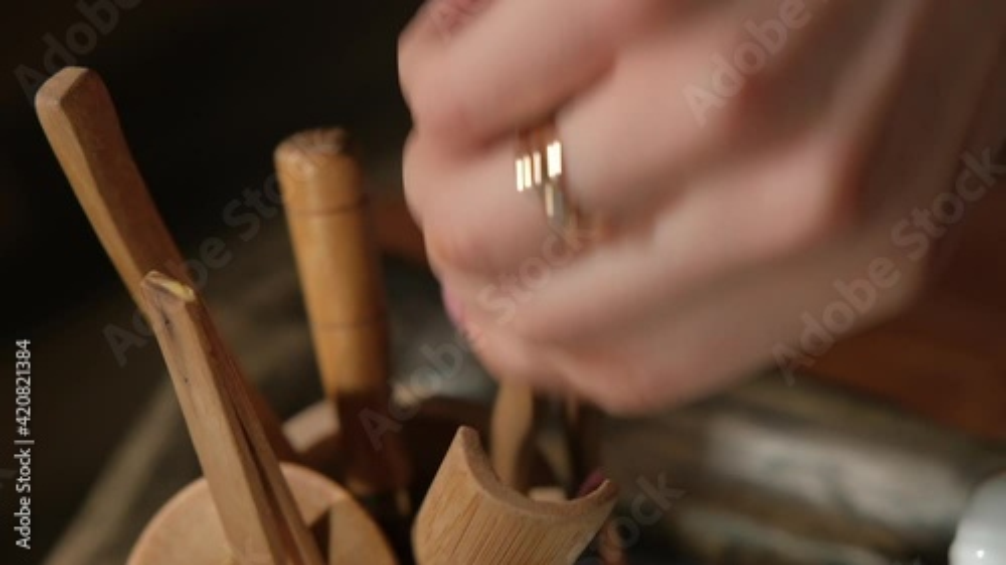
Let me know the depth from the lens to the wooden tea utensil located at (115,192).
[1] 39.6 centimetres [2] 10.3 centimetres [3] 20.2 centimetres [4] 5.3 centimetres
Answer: 1
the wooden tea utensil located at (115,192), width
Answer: 1.3 centimetres
